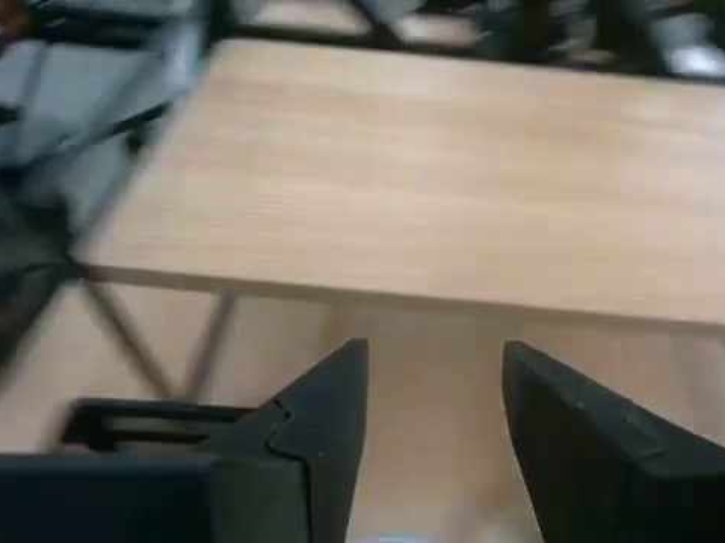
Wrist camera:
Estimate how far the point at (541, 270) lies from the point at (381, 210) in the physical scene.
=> 78 mm
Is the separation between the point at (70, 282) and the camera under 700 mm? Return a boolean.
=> true
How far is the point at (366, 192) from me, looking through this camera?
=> 239 mm
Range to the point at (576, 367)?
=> 335 mm
